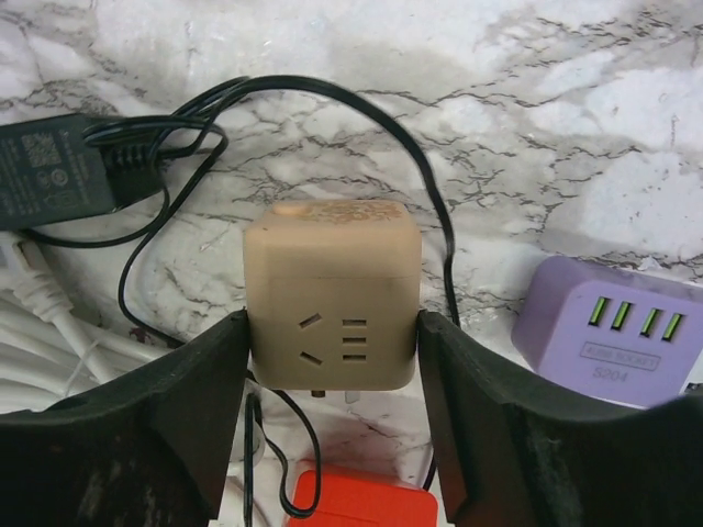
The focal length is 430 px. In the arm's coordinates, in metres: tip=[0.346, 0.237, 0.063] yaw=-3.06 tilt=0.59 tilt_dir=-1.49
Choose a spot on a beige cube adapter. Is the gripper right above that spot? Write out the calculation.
Beige cube adapter: at (333, 268)
Spot straight below the gripper: (337, 322)
Error right in the picture ≈ 0.001 m
Error up in the picture ≈ 0.024 m
Picture right, in the arm's axes = (cos(yaw), sin(yaw)) = (cos(-3.06), sin(-3.06)) = (-0.997, -0.082)
Picture up, in the arm's axes = (-sin(yaw), cos(yaw)) = (0.082, -0.997)
Move = error right × picture right + error up × picture up = 0.001 × (-0.997, -0.082) + 0.024 × (0.082, -0.997) = (0.001, -0.024) m
New position = tip + move = (0.346, 0.237) + (0.001, -0.024) = (0.347, 0.213) m
Length of the move = √(0.001² + (-0.024)²) = 0.024 m
Lined up (within 0.02 m)? 0.024 ≥ 0.02, so no
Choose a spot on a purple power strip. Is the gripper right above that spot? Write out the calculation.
Purple power strip: at (611, 334)
Spot straight below the gripper: (337, 322)
Error right in the picture ≈ 0.107 m
Error up in the picture ≈ -0.015 m
Picture right, in the arm's axes = (cos(yaw), sin(yaw)) = (cos(-3.06), sin(-3.06)) = (-0.997, -0.082)
Picture up, in the arm's axes = (-sin(yaw), cos(yaw)) = (0.082, -0.997)
Move = error right × picture right + error up × picture up = 0.107 × (-0.997, -0.082) + (-0.015) × (0.082, -0.997) = (-0.108, 0.006) m
New position = tip + move = (0.346, 0.237) + (-0.108, 0.006) = (0.238, 0.243) m
Length of the move = √((-0.108)² + 0.006²) = 0.108 m
Lined up (within 0.02 m)? 0.108 ≥ 0.02, so no
